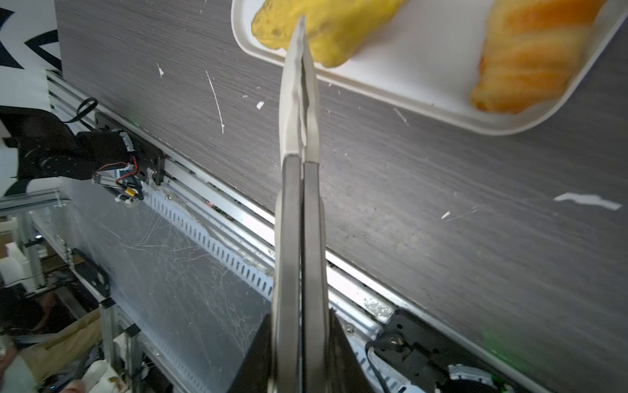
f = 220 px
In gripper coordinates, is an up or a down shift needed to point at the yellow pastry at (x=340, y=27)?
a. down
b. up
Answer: b. up
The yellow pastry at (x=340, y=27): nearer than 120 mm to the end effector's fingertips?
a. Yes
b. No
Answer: b. No
